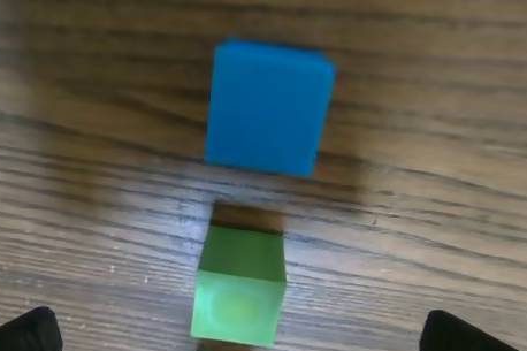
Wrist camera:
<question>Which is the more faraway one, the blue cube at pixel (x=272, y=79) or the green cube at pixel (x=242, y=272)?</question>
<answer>The green cube</answer>
